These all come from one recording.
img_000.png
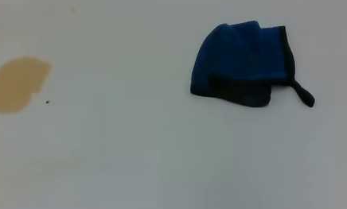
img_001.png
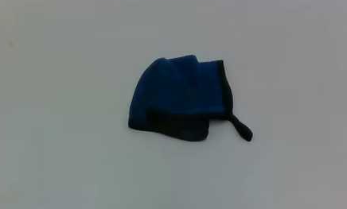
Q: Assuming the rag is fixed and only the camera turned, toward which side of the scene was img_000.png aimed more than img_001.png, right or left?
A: left
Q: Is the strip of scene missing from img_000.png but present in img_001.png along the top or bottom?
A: top
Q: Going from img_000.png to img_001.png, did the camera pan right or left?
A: right
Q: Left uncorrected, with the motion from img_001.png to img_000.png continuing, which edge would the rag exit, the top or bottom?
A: top
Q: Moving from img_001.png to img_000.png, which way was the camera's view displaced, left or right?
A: left
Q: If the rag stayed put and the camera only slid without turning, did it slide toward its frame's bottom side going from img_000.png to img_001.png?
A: no
